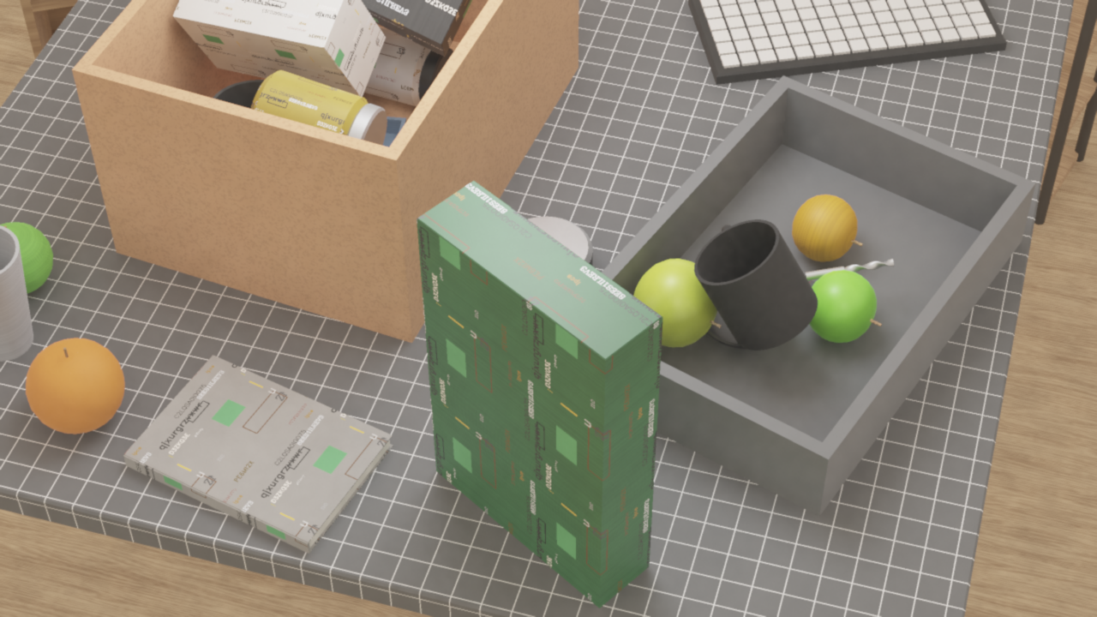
Question: depth from camera for the box seen at x=287, y=38
I need it in m.
Answer: Close to 1.69 metres.

Question: depth from camera for the mug seen at x=761, y=293
I need it in m.
Answer: Close to 1.59 metres.

Question: depth from camera for pixel x=284, y=441
I need it in m.
Answer: Close to 1.62 metres.

Question: depth from camera for pixel x=412, y=22
I need it in m.
Answer: Close to 1.78 metres.

Question: depth from camera for pixel x=200, y=415
I need it in m.
Answer: Close to 1.64 metres.

Question: depth from camera for pixel x=556, y=278
I need it in m.
Answer: Close to 1.36 metres.

